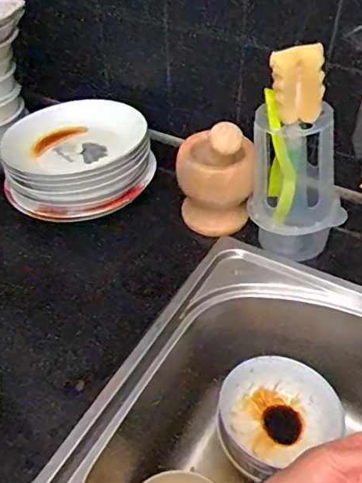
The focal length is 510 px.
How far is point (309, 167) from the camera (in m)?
0.574
